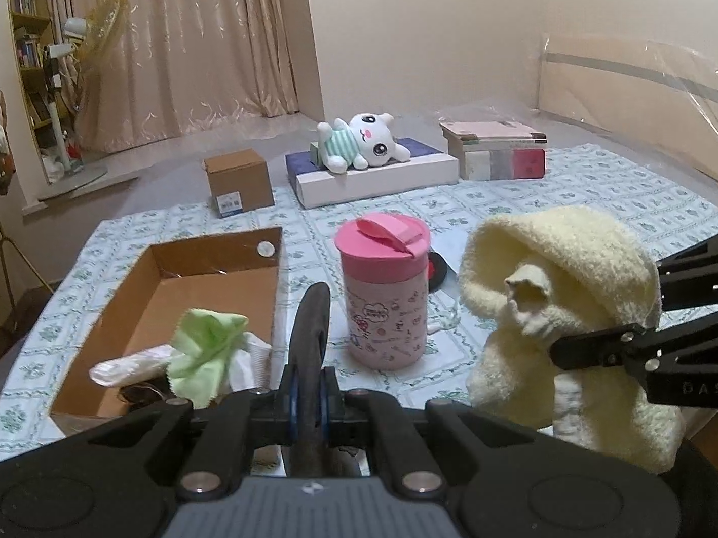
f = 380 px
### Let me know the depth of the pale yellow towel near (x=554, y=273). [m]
0.164 meters.

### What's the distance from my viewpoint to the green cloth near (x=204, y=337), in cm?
33.1 centimeters.

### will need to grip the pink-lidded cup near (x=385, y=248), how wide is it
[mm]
78 millimeters.

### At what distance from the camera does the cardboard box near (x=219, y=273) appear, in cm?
57.0 centimeters.

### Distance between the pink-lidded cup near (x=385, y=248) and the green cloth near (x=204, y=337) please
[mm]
179 millimeters.

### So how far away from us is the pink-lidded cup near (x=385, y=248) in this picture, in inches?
12.7 inches.

